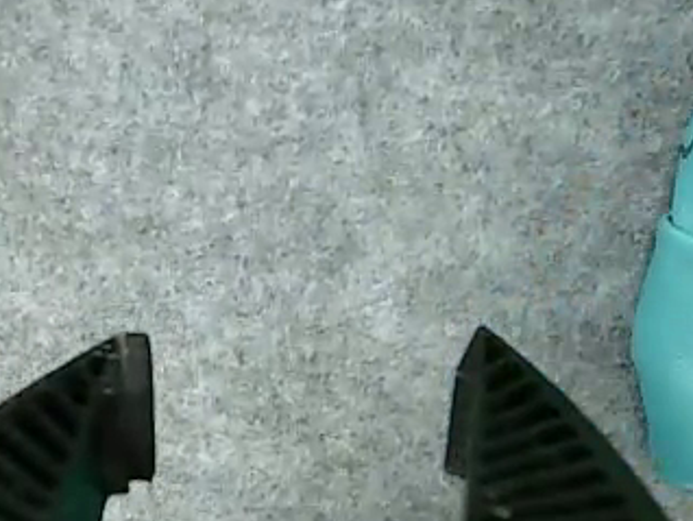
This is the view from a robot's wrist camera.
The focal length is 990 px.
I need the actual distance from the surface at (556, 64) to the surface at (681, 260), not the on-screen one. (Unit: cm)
5.0 centimeters
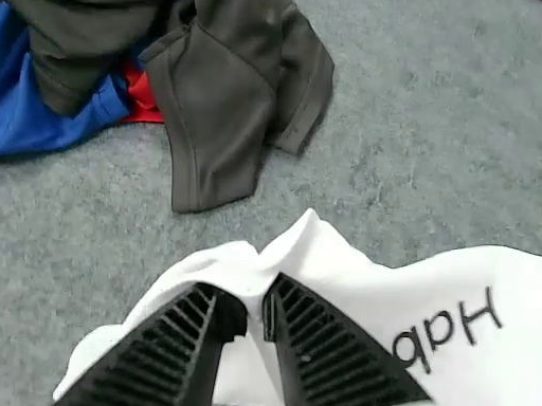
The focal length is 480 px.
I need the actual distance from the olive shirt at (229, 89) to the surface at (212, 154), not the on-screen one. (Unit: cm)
4.7 centimeters
